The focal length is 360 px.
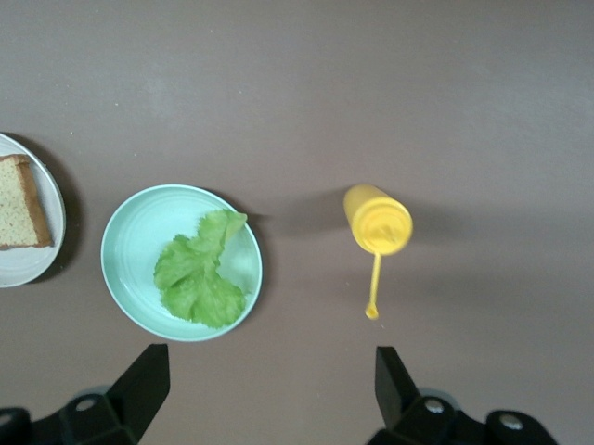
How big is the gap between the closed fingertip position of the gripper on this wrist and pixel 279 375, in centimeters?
35.1

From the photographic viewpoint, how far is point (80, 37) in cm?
40.8

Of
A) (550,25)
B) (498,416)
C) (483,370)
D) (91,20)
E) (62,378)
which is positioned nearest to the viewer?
(498,416)

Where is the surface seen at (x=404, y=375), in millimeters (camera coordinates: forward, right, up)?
(123, 36, -52)

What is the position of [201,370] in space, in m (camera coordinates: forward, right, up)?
(0.490, -0.133, -0.201)

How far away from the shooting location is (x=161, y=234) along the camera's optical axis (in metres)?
0.448

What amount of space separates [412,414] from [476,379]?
1.449 feet

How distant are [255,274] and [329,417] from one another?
9.16 inches

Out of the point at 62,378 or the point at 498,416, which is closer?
the point at 498,416

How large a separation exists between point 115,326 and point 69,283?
84 mm

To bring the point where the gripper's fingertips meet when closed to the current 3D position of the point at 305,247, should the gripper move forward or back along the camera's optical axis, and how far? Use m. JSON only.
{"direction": "forward", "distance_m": 0.279}

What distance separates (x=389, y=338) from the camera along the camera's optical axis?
46.2cm

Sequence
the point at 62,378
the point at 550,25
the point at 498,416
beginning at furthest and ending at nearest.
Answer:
the point at 62,378, the point at 550,25, the point at 498,416

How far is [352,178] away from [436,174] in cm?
9.7

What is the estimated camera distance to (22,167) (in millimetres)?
425

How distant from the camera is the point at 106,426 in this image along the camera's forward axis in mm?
94

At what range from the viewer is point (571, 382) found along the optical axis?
45.7 centimetres

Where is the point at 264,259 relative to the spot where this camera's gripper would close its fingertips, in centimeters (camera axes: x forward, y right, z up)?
(28.6, -3.2, 1.6)

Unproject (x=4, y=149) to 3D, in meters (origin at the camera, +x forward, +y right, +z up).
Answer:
(0.431, -0.357, 0.090)

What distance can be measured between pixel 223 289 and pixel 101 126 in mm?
245

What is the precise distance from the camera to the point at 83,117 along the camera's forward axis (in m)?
0.427

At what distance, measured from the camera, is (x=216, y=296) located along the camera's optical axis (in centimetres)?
44.1

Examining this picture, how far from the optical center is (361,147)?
0.414m

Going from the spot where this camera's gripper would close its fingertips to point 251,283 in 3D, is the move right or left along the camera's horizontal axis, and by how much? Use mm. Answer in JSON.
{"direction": "left", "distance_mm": 47}

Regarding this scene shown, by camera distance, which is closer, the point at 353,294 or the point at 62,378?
the point at 353,294

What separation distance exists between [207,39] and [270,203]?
0.198 metres
